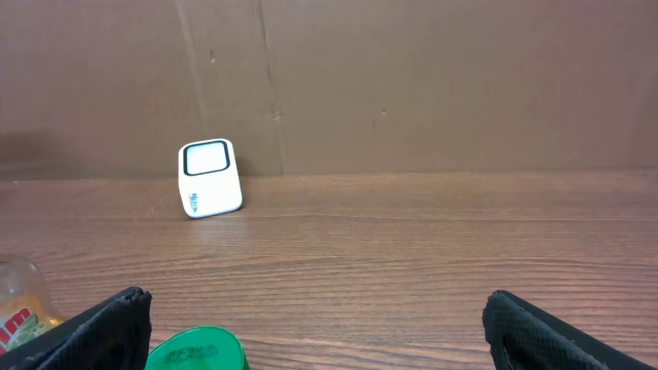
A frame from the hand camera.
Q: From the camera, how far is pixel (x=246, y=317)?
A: 335 millimetres.
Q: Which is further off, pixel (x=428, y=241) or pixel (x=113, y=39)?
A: Pixel (x=113, y=39).
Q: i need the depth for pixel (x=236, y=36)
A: 558 millimetres.
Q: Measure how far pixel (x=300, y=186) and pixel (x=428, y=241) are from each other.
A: 257 millimetres.
